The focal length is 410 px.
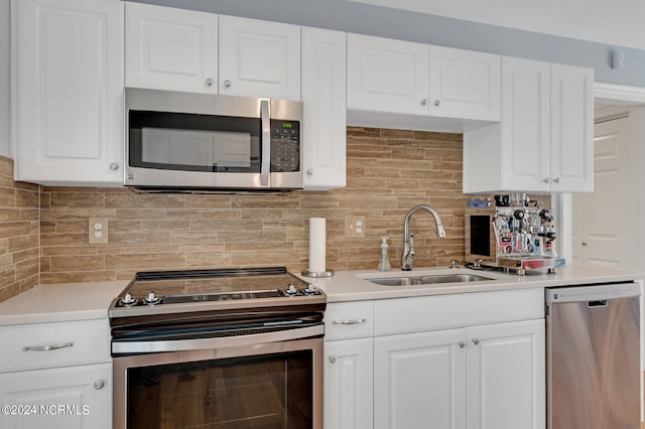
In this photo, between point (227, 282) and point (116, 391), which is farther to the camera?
point (227, 282)

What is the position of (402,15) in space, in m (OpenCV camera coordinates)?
(0.49, -1.21, 2.49)

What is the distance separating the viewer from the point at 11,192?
5.45 feet

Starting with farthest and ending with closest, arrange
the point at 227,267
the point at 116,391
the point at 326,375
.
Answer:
the point at 227,267 → the point at 326,375 → the point at 116,391

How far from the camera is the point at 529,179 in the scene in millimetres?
2424

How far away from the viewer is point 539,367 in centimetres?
212

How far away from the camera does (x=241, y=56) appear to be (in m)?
1.90

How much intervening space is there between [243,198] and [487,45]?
1886 millimetres

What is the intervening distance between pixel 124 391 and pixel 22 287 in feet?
2.40

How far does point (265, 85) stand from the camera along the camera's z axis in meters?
1.94

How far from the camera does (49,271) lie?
197 centimetres

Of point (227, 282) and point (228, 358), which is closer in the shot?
point (228, 358)

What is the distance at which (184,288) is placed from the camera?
5.90ft

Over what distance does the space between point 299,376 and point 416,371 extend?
566 mm

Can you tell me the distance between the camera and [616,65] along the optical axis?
9.84 feet

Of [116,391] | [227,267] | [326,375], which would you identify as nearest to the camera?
[116,391]

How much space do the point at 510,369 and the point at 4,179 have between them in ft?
7.91

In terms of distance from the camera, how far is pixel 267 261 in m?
2.29

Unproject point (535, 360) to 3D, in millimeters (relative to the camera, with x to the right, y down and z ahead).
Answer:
(1098, 750, 2111)

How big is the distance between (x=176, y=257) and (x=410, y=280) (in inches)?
51.2

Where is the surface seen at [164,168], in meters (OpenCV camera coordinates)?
(-0.67, -0.20, 1.75)

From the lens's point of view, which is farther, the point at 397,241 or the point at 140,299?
the point at 397,241

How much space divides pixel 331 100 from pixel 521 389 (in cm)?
175
